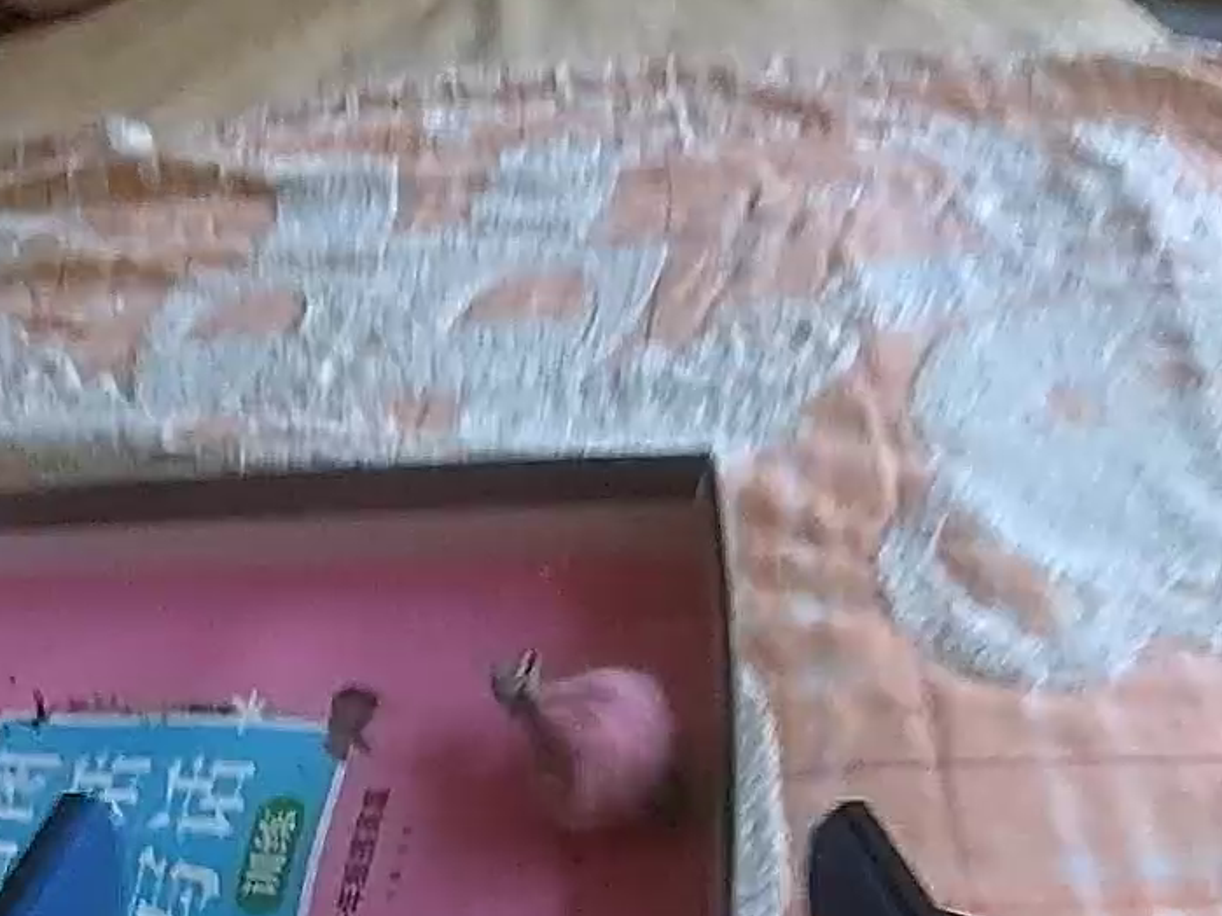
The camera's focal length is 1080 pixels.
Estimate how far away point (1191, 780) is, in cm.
21.6
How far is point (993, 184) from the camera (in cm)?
43.8
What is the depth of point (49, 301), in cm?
51.1
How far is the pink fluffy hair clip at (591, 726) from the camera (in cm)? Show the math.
True size ≈ 3.5 cm
Endpoints: (533, 759), (664, 687)
Size in pixels = √((664 - 533)² + (759 - 687)²) = 149 px
Distance = focal length × true size / size in pixels = 1080 × 3.5 / 149 = 25.4 cm
